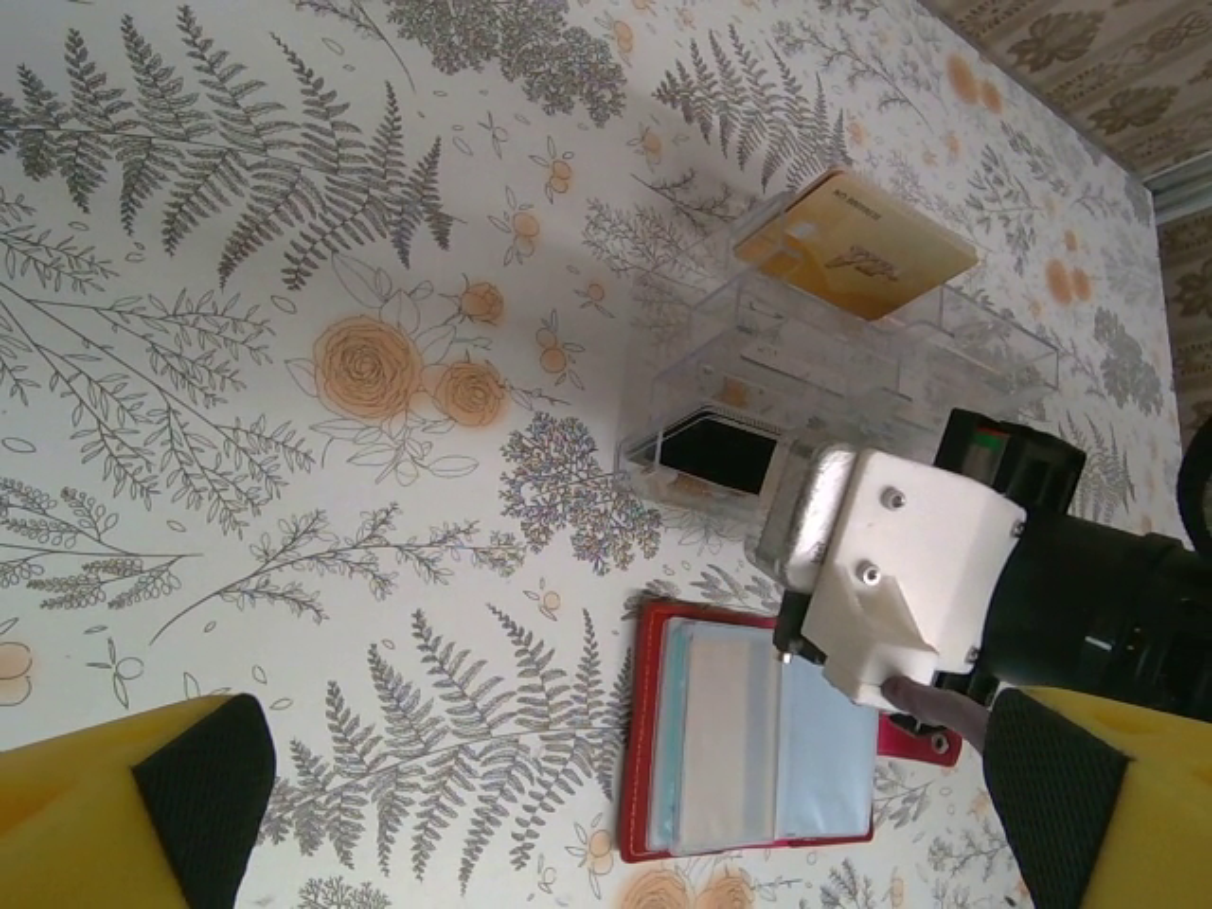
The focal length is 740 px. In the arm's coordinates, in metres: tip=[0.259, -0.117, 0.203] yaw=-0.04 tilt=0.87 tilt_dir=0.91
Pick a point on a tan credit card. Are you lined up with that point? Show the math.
Tan credit card: pixel (853, 243)
Where the gripper would land if lowered vertically: (303, 664)
Error right in the image ≈ 0.161 m
Error up in the image ≈ 0.150 m
Image right, in the arm's axes = (cos(yaw), sin(yaw)) = (cos(-0.04), sin(-0.04)) = (0.999, -0.040)
Image up, in the arm's axes = (-sin(yaw), cos(yaw)) = (0.040, 0.999)
Move = error right × image right + error up × image up = 0.161 × (0.999, -0.040) + 0.150 × (0.040, 0.999) = (0.167, 0.143) m
Goal = tip + move = (0.259, -0.117) + (0.167, 0.143) = (0.426, 0.026) m
Length of the move = √(0.167² + 0.143²) = 0.220 m
Lined up (within 0.02 m)? 0.220 ≥ 0.02, so no
